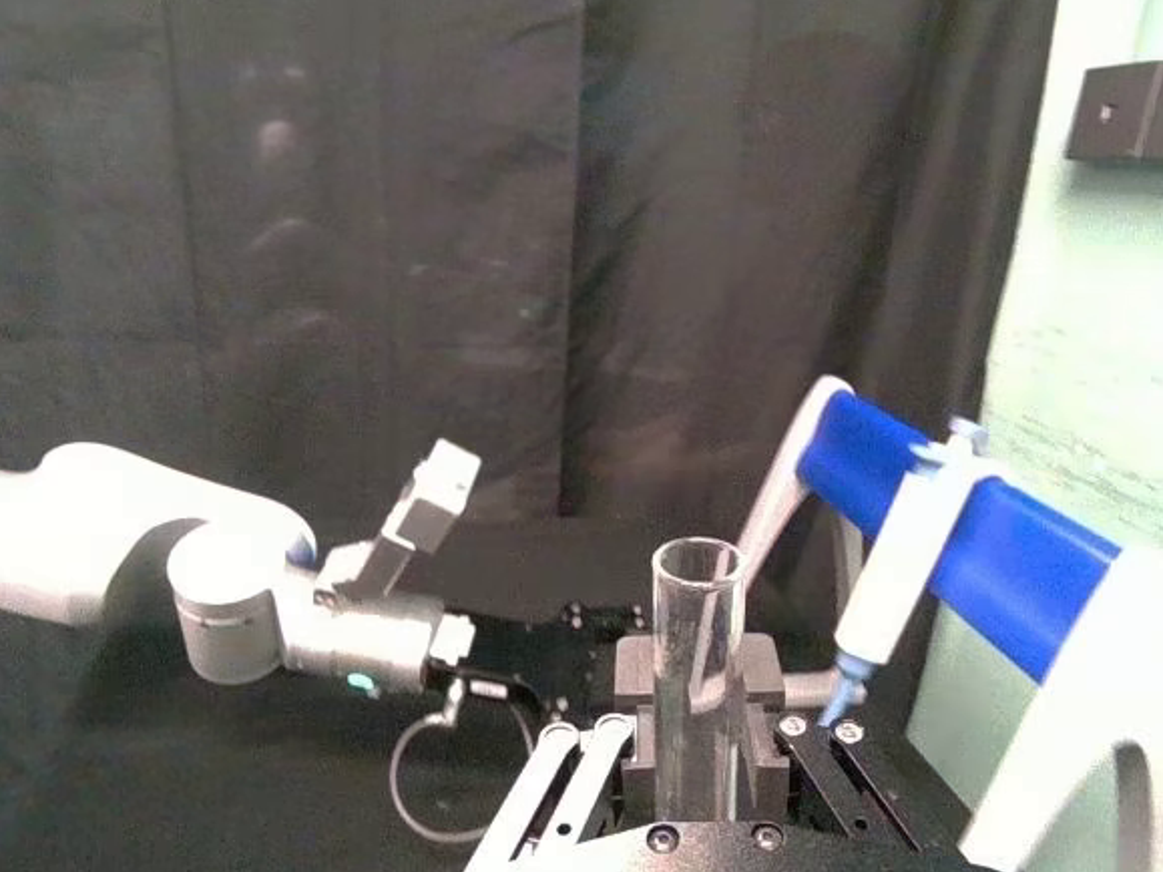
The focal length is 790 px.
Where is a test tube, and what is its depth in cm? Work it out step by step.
Pixel: (698, 567)
Edge pixels: (655, 679), (742, 679)
Span in the image = 742 - 655 = 87 px
Real span ≈ 1.8 cm
Depth = focal length * real span / span in the image = 790 * 1.8 / 87 = 16.3 cm
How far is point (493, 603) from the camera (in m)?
0.742
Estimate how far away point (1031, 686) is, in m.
0.871
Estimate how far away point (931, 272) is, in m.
0.898
